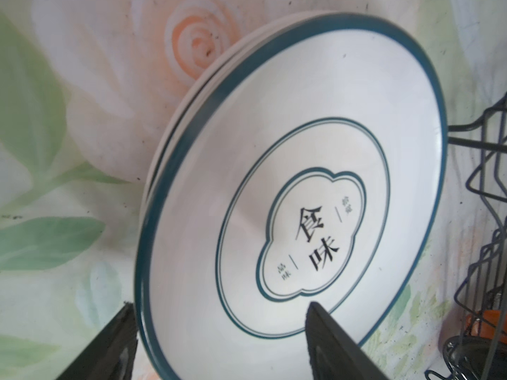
Looking at this frame, how far are the fingertips from the white plate at (303, 170)? A rough figure will do. Say it as you would aloud.
Three inches.

